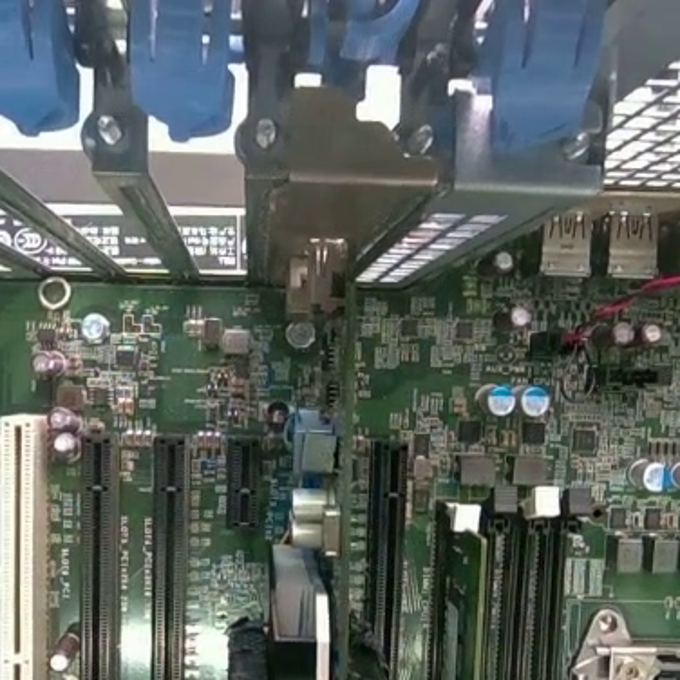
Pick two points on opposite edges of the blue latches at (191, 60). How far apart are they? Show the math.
Actual size ≈ 1.1 cm
Endpoints: (129, 60), (228, 60)
Apparent size = 228 - 129 = 99 px
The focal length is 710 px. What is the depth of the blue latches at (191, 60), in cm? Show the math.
Depth = focal length × actual size / apparent size = 710 × 1.1 / 99 = 7.9 cm
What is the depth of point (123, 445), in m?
0.204
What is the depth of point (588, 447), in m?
0.204
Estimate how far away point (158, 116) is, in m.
0.086
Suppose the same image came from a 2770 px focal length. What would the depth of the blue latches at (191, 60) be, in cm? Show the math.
Depth = focal length × actual size / apparent size = 2770 × 1.1 / 99 = 30.8 cm
